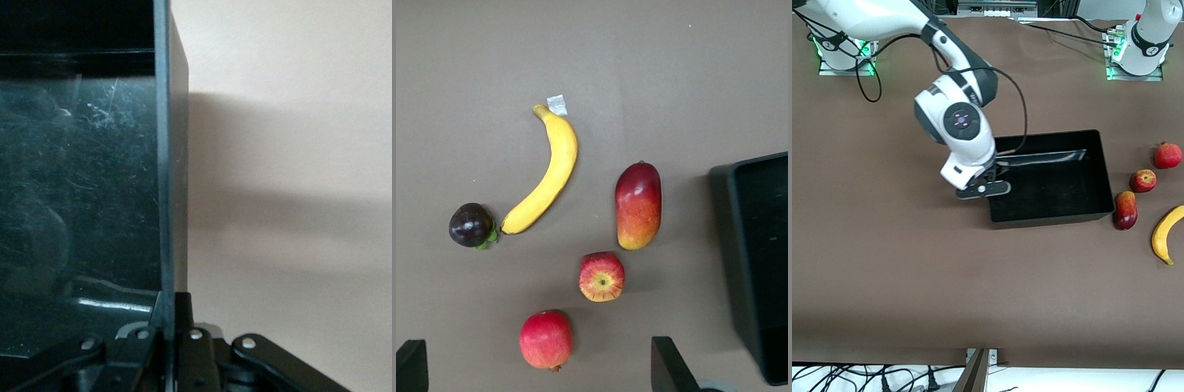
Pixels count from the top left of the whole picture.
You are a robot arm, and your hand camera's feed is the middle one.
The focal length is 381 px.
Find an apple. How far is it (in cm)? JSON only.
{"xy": [602, 275], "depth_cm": 51.2}
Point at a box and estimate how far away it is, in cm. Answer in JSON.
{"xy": [724, 239], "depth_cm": 52.3}
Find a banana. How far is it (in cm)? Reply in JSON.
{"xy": [548, 169], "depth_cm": 55.5}
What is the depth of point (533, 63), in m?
0.538
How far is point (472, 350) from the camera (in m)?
0.596
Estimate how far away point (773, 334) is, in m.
0.545
